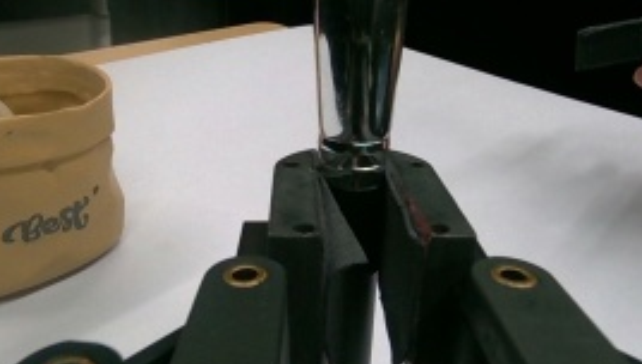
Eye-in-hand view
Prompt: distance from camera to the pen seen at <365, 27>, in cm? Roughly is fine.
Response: Its depth is about 7 cm.

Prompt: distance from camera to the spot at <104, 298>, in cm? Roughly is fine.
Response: Its depth is about 21 cm.

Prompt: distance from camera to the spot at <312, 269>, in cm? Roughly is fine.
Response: Its depth is about 7 cm.

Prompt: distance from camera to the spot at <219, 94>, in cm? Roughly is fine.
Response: Its depth is about 41 cm.

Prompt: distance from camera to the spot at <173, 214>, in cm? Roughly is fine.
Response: Its depth is about 27 cm.

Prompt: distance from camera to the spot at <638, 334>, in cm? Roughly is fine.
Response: Its depth is about 24 cm.

